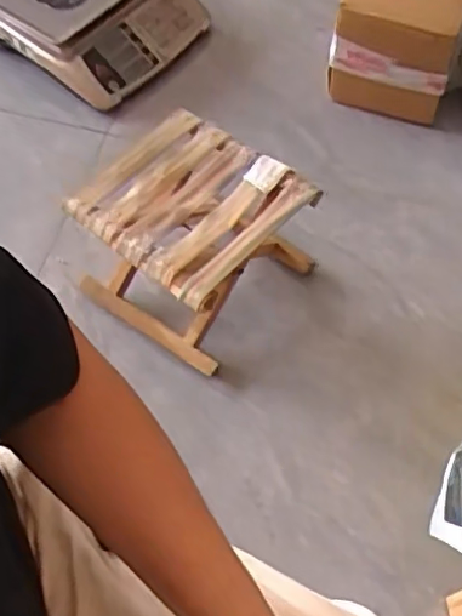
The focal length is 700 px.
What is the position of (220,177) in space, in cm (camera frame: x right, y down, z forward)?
(-1.4, -18.5, 103.6)

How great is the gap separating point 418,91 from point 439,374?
1.749ft

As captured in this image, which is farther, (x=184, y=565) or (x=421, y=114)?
(x=421, y=114)

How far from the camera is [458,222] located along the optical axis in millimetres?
1252

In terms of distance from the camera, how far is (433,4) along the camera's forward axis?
1.347 metres

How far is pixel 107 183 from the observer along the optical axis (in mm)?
1026

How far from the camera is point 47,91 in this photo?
4.674 ft

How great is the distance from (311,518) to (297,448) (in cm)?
10.4

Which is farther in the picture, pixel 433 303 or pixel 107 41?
pixel 107 41

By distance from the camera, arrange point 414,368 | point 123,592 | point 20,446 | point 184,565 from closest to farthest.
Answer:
point 184,565 < point 20,446 < point 123,592 < point 414,368

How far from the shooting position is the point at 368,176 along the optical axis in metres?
1.280

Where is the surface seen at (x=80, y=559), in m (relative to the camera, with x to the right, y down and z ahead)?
(-0.101, 0.169, 0.464)

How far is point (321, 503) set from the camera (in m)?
0.978

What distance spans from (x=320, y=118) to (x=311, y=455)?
706 millimetres

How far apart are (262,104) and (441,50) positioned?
33.5cm

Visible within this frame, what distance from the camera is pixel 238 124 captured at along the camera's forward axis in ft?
4.476

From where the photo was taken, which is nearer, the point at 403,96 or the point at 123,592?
the point at 123,592

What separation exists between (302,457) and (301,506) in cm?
7.1

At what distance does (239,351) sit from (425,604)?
459 millimetres

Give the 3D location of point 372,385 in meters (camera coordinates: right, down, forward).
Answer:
(0.221, 0.120, 1.077)

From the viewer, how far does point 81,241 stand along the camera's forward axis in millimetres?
1202

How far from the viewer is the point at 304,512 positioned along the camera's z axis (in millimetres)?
977

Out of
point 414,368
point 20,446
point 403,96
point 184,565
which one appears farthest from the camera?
point 403,96
